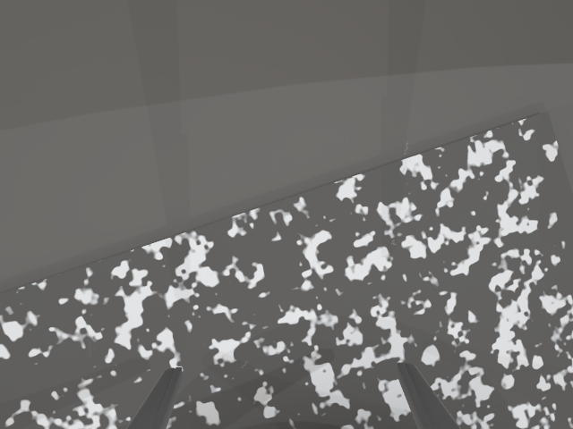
Prompt: What is the distance between the camera and point column 252, row 158?
Response: ~15.2 cm.

Prompt: how far between point column 252, row 158 and point column 486, row 152
Response: ~8.7 cm.

Prompt: What's the camera depth reading for point column 524, row 43?
Response: ~16.5 cm.

Prompt: I want to know how far point column 416, row 55 is from the camera.
Response: ~15.9 cm.

Prompt: I want to know how far point column 499, row 11 is from the camera.
Response: ~16.3 cm.

